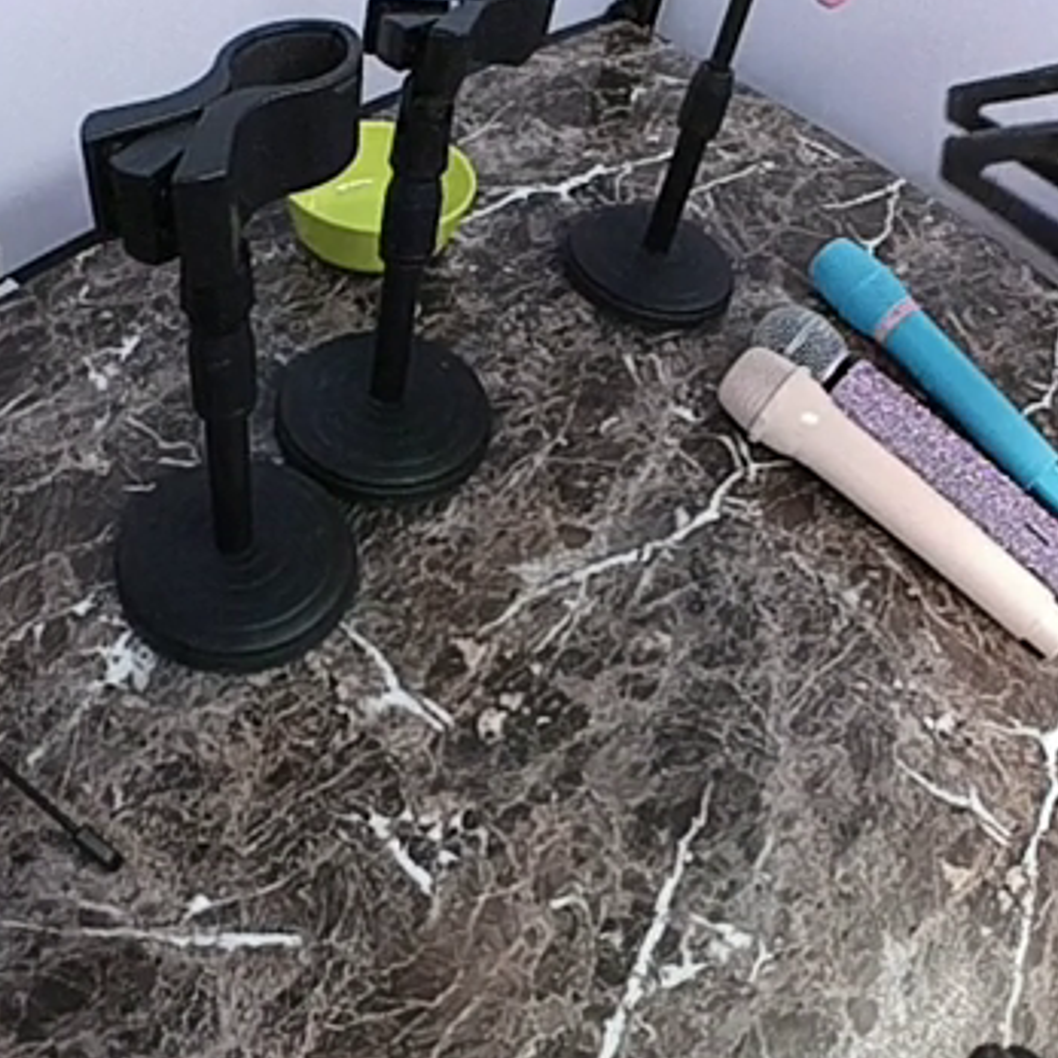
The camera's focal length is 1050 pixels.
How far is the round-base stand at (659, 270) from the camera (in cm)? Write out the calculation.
Physical size ≈ 10.4 cm
Edge pixels: (569, 235), (728, 298)
Size in pixels = √((728 − 569)² + (298 − 235)²) = 171 px
Distance = focal length × physical size ÷ size in pixels = 1050 × 10.4 ÷ 171 = 63.9 cm
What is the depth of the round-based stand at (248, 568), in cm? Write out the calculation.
Physical size ≈ 10.5 cm
Edge pixels: (117, 580), (353, 559)
Size in pixels = √((353 − 117)² + (580 − 559)²) = 237 px
Distance = focal length × physical size ÷ size in pixels = 1050 × 10.5 ÷ 237 = 46.5 cm
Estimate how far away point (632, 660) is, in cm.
47.2
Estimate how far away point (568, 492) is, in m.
0.522
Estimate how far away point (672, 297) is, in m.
0.600
